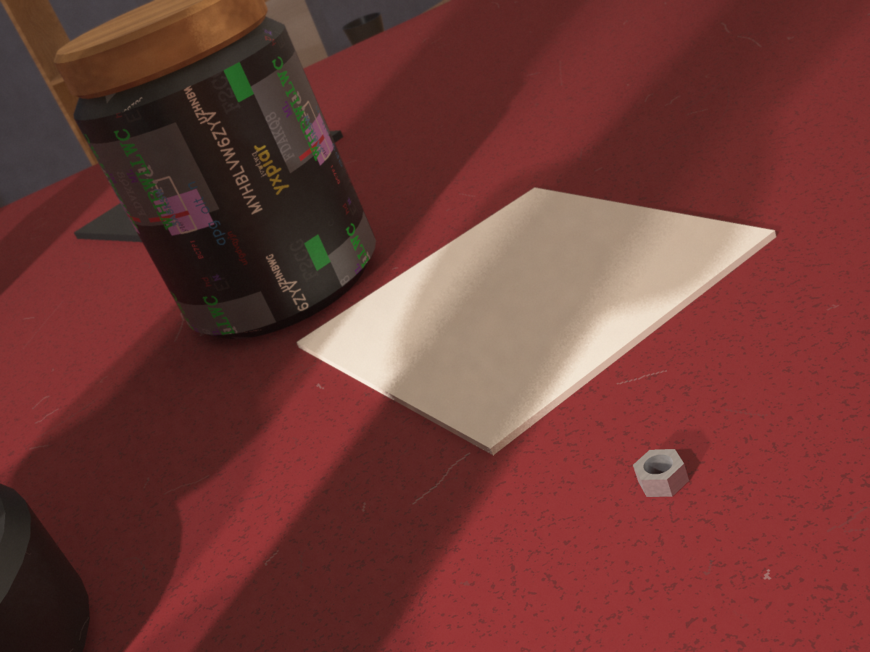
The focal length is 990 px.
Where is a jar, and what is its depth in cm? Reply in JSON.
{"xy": [220, 161], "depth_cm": 31.2}
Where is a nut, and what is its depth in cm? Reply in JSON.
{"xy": [664, 466], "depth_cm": 21.4}
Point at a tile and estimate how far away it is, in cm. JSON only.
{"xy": [528, 308], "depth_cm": 29.3}
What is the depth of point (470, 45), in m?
0.595
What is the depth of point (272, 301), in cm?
33.5
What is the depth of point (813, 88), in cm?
36.3
